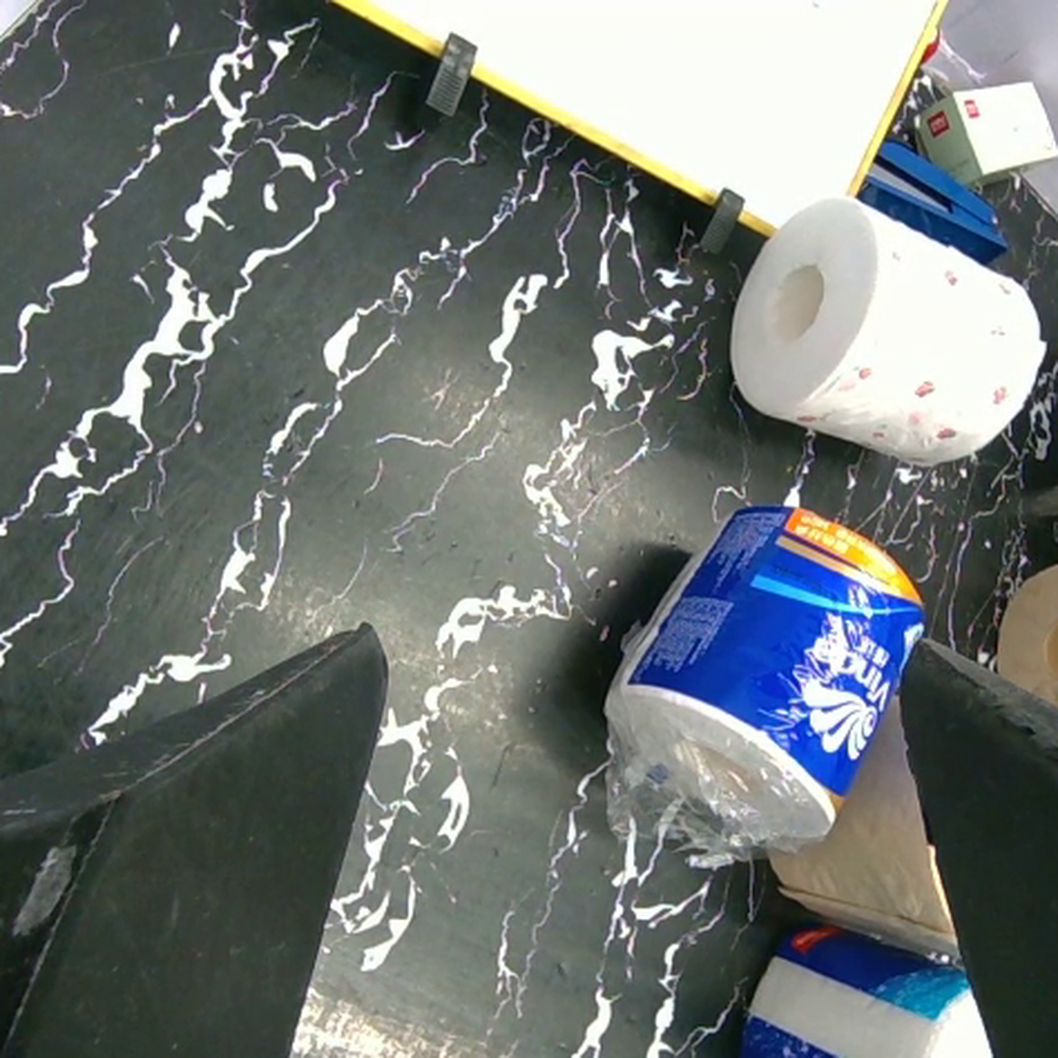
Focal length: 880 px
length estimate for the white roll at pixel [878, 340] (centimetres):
15.3
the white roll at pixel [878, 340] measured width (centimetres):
10.0
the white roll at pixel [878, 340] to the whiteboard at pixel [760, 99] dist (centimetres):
14.2
